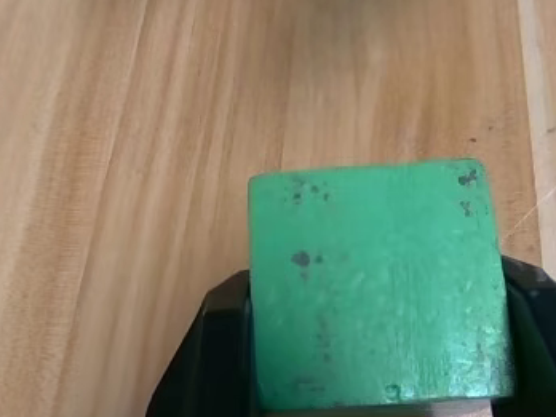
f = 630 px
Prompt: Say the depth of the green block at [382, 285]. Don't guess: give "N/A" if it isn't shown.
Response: Somewhere near 3.9 inches.

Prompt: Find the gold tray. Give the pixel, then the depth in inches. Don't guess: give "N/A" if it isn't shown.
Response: N/A

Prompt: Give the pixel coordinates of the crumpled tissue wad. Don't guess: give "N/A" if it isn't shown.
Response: N/A

